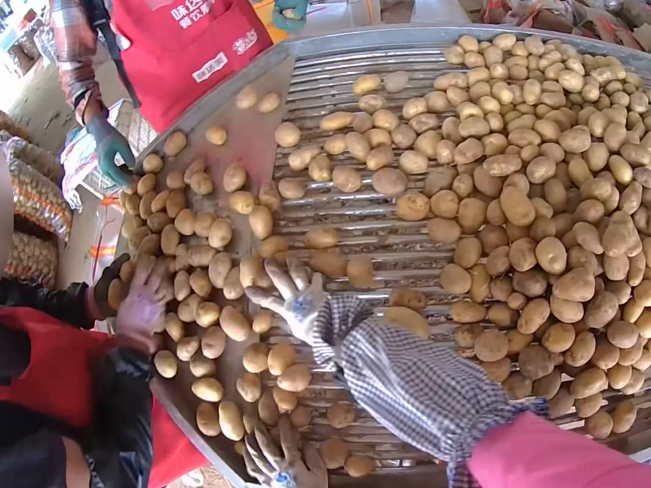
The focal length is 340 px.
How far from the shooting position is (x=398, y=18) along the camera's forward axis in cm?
158.7

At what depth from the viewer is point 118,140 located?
24.95 inches

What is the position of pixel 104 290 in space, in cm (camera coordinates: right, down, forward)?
(-42.5, 7.8, 53.1)

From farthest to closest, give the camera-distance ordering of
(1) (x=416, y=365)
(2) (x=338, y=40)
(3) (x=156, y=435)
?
(2) (x=338, y=40) → (3) (x=156, y=435) → (1) (x=416, y=365)

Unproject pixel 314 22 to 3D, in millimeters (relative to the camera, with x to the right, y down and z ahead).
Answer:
(-82, -787, 1015)

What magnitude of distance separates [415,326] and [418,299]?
4.9 cm

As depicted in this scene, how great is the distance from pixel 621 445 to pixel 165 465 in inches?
35.33

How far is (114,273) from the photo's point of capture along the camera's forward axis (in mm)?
544

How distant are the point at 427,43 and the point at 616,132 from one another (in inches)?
19.74

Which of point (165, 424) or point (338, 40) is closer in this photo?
point (165, 424)

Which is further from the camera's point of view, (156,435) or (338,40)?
(338,40)

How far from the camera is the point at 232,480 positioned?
0.461m

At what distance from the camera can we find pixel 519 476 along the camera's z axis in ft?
0.501

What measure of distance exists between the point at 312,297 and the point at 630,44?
223.0cm

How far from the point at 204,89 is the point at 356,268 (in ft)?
2.013

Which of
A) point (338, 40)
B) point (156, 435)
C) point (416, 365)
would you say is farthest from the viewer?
point (338, 40)

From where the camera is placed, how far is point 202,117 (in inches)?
31.45

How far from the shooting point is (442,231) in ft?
1.751

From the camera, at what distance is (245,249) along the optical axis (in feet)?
2.140

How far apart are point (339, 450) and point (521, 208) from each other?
46.9 centimetres

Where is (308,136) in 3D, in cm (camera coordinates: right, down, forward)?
(-4.2, -22.9, 70.1)

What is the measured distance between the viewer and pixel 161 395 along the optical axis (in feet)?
1.774
